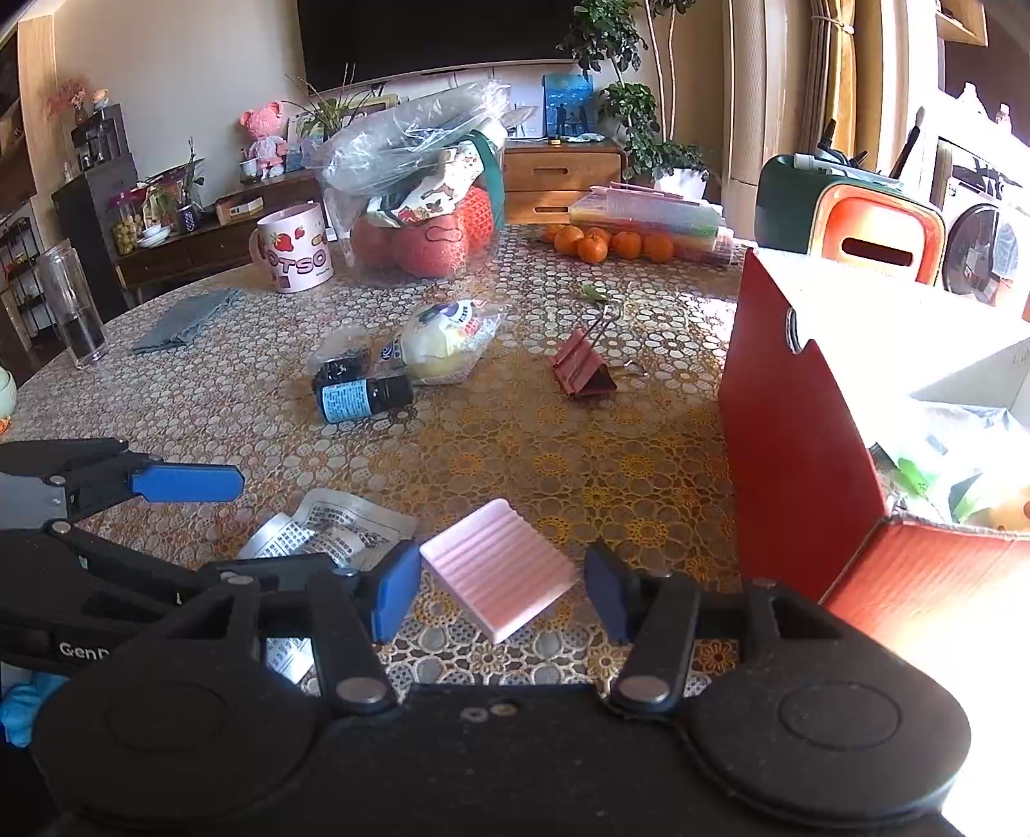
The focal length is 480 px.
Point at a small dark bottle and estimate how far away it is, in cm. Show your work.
Location: (366, 396)
Edge pixels: (316, 400), (413, 398)
Size in the image = sqrt((413 - 316)^2 + (400 - 398)^2) = 97 px
True size ≈ 6.5 cm
Depth = focal length * true size / size in the image = 480 * 6.5 / 97 = 32.2 cm
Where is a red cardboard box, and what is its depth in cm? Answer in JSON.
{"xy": [803, 469], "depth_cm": 15.1}
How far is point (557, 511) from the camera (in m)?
0.246
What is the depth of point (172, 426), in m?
0.334
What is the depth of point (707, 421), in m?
0.292
